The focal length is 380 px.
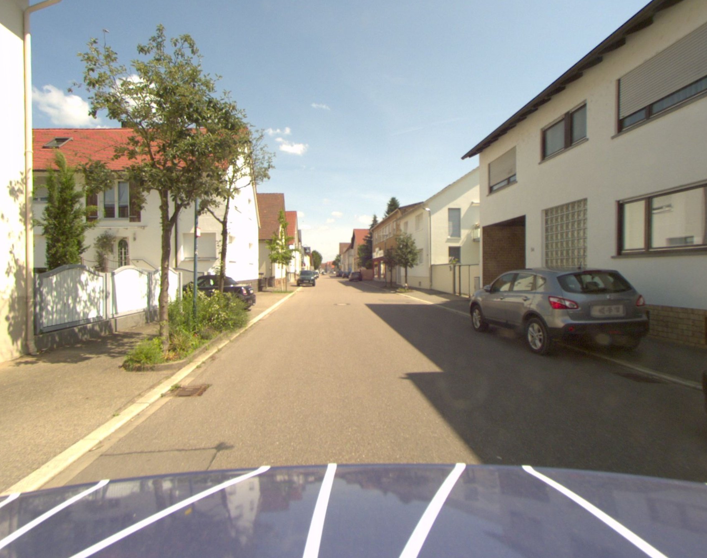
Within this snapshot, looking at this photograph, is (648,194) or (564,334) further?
(648,194)

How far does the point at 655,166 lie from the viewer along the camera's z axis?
7.96 m

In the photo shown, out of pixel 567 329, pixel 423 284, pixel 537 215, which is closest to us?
pixel 567 329

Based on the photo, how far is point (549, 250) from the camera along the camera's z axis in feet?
39.4

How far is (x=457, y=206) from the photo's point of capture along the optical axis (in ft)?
92.3

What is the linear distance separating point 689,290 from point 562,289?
8.56ft

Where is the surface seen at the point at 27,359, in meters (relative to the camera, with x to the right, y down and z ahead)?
(-5.54, 1.36, 6.14)

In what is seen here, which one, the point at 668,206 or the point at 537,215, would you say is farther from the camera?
the point at 537,215

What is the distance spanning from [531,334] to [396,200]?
175 ft

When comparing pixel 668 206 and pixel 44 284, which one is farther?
pixel 668 206

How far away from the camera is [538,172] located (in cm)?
1218

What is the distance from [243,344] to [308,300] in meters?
12.0

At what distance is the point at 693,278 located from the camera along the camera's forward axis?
23.8 ft

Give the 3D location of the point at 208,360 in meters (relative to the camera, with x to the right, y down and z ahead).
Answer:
(-2.78, 1.54, 7.08)

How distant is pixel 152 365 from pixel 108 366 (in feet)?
4.12

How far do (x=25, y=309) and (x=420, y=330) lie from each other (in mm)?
8681

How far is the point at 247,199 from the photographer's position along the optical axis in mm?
22322

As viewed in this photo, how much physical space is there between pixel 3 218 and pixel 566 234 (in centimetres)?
1266

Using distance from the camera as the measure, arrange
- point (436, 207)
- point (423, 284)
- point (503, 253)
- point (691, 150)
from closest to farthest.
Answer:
point (691, 150), point (503, 253), point (436, 207), point (423, 284)

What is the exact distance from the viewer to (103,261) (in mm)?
16235

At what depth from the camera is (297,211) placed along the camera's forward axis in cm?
5222

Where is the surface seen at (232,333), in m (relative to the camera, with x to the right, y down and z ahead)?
(-3.06, 1.36, 9.36)

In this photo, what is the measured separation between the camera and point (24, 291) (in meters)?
6.11
